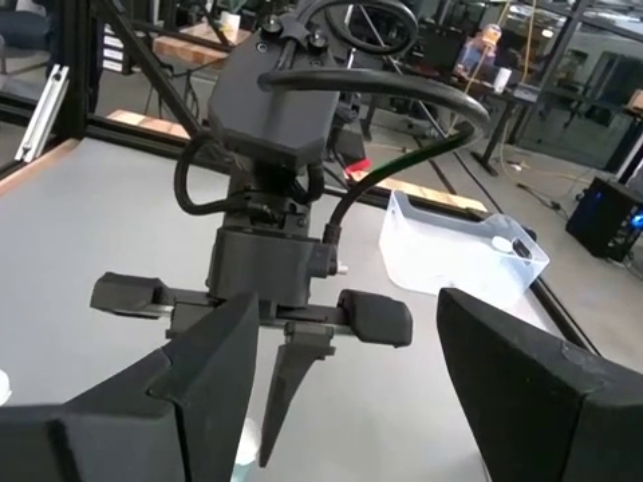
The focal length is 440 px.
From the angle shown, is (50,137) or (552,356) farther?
(50,137)

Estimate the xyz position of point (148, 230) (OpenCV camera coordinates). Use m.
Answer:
(-0.204, -0.012, 0.508)

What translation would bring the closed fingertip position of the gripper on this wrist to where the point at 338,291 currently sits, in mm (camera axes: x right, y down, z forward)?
(10, 41, 397)

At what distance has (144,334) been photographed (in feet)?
1.224

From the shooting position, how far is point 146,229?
0.509 m

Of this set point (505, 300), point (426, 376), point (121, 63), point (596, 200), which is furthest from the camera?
point (596, 200)

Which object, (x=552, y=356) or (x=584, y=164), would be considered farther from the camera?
(x=584, y=164)

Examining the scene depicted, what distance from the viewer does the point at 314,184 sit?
10.17 inches

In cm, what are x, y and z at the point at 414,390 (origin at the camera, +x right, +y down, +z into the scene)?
(8.6, 13.9, 40.4)

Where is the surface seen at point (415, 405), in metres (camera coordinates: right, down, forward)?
(0.084, 0.147, 0.389)

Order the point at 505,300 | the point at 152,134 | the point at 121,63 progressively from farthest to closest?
1. the point at 121,63
2. the point at 152,134
3. the point at 505,300

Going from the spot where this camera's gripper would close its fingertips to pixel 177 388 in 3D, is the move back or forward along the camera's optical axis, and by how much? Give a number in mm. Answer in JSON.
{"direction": "back", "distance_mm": 49}

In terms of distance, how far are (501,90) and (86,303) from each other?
412.9cm

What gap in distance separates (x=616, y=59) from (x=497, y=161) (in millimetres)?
1508

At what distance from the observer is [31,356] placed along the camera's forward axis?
323 millimetres

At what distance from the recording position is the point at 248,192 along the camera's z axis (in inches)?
9.86

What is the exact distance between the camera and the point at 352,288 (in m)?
0.520

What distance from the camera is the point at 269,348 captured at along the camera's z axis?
1.308ft

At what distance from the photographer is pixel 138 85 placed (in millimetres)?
1770

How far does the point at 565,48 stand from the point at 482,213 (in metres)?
4.355

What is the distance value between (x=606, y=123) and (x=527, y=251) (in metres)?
5.134

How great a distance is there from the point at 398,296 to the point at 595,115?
5.219 meters

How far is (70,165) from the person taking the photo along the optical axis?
0.589 m

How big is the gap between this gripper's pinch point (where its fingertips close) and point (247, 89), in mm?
134

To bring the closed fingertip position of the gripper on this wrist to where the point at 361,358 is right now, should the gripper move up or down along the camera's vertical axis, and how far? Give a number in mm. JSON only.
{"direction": "down", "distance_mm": 96}

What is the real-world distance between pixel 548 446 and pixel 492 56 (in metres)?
4.227

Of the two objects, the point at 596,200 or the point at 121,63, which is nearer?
the point at 121,63
